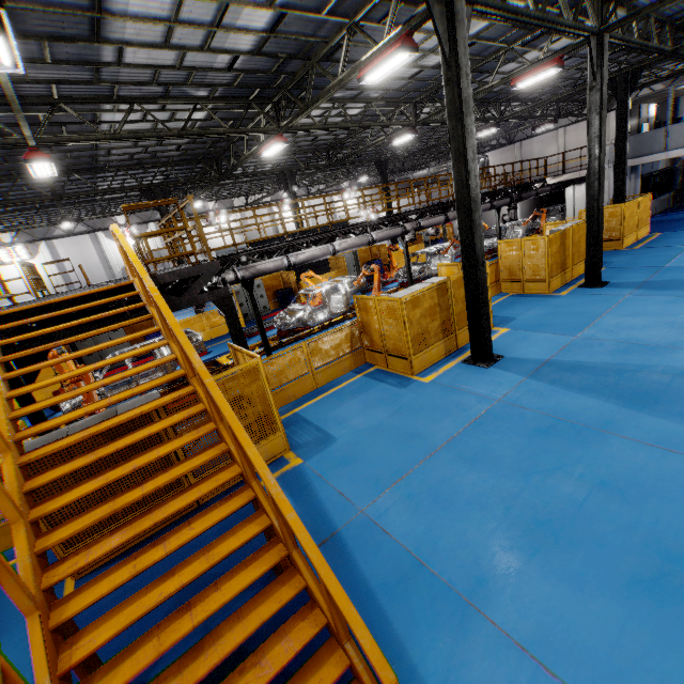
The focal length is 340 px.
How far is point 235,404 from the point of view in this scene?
6.63 metres

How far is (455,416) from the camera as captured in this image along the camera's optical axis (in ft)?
24.1

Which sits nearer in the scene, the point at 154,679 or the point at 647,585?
the point at 154,679

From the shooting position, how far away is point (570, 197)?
82.7 feet

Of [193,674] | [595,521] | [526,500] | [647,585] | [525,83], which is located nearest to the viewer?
[193,674]

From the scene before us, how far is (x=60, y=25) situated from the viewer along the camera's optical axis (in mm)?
6801

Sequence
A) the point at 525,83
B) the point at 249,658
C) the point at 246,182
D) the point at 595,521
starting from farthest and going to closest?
the point at 246,182 > the point at 525,83 > the point at 595,521 > the point at 249,658

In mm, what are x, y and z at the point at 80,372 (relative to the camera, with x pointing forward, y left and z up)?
(4840, 3698, -431)

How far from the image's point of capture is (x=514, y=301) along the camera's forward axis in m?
13.6

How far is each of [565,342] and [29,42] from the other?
14.3m

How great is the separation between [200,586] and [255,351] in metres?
9.83

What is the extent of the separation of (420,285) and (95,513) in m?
8.59

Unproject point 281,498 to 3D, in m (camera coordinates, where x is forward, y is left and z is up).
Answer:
(3.24, 0.57, -1.48)

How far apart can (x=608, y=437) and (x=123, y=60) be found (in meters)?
13.3

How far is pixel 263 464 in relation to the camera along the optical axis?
3439mm

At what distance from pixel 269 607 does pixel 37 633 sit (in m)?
1.95

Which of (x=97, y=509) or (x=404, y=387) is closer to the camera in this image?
(x=97, y=509)

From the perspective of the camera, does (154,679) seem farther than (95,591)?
No

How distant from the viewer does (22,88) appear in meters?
8.56

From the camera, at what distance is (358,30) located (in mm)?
8711

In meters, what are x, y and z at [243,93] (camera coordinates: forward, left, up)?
(11.74, 3.39, 8.53)

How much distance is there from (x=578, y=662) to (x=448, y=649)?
1.20 metres

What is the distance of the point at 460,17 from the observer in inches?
272
